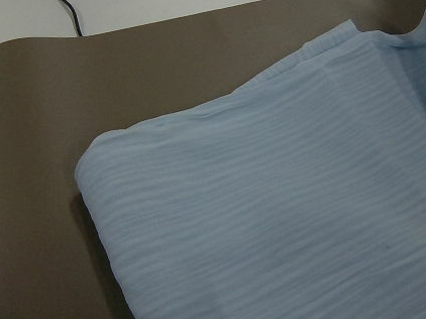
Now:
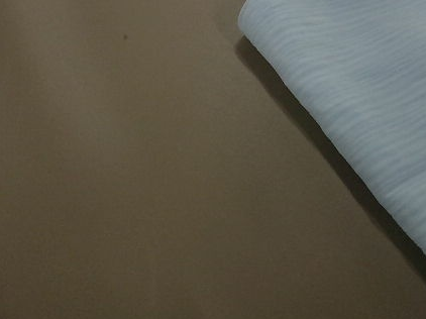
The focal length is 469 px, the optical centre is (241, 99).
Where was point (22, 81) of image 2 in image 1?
[32, 192]
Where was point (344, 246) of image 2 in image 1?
out of view
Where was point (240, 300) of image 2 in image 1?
out of view
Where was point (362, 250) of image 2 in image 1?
out of view
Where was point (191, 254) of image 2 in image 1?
out of view
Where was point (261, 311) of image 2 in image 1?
out of view
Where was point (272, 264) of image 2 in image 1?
out of view
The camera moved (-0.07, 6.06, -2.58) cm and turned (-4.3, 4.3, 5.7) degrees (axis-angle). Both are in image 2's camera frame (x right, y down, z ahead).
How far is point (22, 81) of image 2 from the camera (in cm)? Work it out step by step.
Match in image 1: (32, 192)
Lens distortion: small
Without the rotation = (32, 192) rotated by (4.3, -4.3, -5.7) degrees = (1, 181)
Parallax in y = 181 - 81 = 100 px
Pixels from centre = 181 - 99 = 82 px
Depth = (focal length * move down - pixels from centre * move ahead) / parallax = (469 * 6.06 - 82 * (-2.58)) / 100 = (2842.14 - (-211.56)) / 100 = 3053.7 / 100 = 30.5 cm
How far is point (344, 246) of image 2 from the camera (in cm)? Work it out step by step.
Match in image 1: out of view, so can't triangulate
Estimated depth ~ 25.5 cm
